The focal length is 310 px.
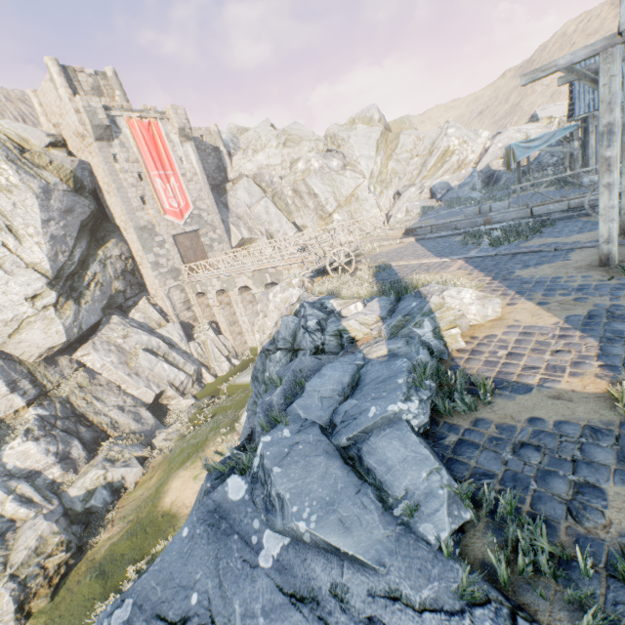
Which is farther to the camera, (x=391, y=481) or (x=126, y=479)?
(x=126, y=479)

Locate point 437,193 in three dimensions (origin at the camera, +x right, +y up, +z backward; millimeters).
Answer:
(12034, 11468, -30203)

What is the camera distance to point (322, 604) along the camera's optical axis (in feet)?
7.27

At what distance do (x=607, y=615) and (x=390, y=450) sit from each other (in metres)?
1.74

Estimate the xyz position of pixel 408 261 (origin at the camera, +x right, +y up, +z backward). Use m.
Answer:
(3.57, 1.90, -11.60)

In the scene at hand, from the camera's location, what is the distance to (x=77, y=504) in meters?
15.8

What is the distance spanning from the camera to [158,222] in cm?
2720

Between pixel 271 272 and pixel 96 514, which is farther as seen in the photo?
pixel 271 272

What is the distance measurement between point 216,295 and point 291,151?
21.9 m

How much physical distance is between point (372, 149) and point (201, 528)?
40451 millimetres

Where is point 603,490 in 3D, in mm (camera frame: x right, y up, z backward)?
(2417, -1483, -2600)

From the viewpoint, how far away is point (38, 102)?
2920 cm

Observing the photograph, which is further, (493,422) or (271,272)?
(271,272)

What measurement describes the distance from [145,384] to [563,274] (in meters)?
24.7

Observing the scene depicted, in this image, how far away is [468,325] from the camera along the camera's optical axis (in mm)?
5738

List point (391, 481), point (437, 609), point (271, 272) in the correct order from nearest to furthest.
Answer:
point (437, 609), point (391, 481), point (271, 272)

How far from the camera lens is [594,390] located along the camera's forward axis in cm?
361

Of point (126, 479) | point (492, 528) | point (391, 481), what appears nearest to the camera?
point (492, 528)

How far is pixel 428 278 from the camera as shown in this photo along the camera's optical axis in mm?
8203

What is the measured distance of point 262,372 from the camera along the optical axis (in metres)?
9.64

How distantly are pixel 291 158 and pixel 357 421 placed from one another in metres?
40.2

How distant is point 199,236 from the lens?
100 feet

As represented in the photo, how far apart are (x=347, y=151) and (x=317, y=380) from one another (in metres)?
38.4
